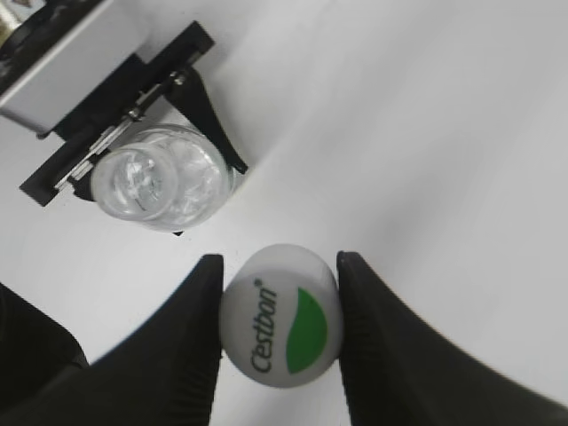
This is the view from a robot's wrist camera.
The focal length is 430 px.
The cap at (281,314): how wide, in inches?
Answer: approximately 1.1 inches
